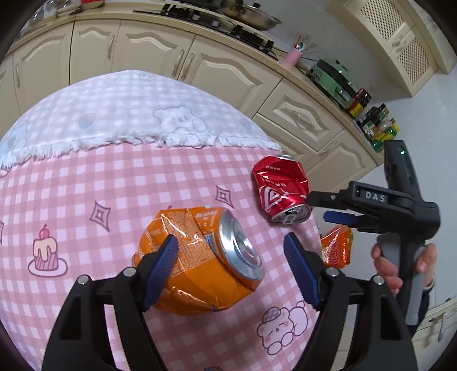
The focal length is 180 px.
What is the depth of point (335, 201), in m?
0.163
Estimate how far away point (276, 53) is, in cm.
82.1
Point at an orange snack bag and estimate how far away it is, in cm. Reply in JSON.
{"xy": [337, 244], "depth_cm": 89.2}
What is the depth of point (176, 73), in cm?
64.4
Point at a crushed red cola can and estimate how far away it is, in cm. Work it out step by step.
Position in the image: (281, 179)
Opposite edges: (275, 155), (292, 223)
Apparent size = sqrt((292 - 275)**2 + (223 - 155)**2) = 70 px
Real size ~ 9.5 cm
Distance = focal length * real size / apparent size = 180 * 9.5 / 70 = 24.4 cm
